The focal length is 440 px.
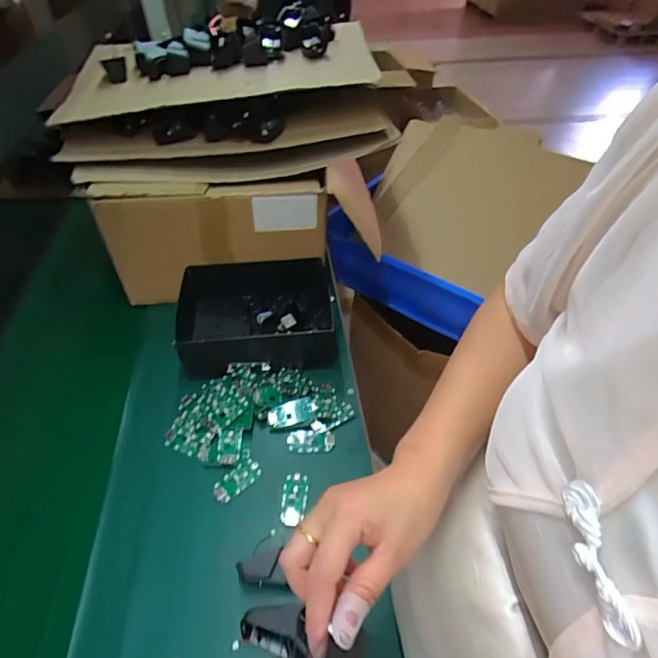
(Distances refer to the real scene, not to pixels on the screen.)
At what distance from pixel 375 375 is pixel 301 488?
1.738 feet

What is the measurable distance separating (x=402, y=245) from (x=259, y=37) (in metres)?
0.608

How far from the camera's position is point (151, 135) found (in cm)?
73.9

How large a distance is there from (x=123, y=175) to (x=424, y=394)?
759 millimetres

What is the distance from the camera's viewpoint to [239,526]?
538mm

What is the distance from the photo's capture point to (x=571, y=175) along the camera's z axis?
1.283 m

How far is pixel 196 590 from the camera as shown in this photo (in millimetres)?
493

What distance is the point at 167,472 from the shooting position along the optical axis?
58.3cm

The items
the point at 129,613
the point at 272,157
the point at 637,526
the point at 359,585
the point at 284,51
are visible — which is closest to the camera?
the point at 637,526

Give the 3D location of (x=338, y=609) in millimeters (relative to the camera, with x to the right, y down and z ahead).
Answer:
(6, 167, 263)

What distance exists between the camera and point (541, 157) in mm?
1243

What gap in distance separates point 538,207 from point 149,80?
108.3 centimetres

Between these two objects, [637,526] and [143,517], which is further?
[143,517]

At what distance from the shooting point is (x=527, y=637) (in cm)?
26.2

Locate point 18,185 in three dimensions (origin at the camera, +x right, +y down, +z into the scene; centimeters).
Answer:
(-88.9, -41.0, 126.6)

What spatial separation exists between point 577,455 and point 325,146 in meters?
0.653

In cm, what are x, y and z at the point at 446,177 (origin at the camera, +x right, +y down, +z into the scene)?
(31.6, -40.6, 118.6)

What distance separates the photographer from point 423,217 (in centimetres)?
120.2

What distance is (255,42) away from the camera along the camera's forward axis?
79.2cm

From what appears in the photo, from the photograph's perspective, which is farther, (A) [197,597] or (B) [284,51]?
(B) [284,51]

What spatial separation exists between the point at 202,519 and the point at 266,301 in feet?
1.272

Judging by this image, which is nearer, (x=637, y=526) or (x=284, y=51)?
(x=637, y=526)

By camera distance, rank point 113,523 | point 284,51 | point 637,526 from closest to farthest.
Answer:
point 637,526
point 113,523
point 284,51
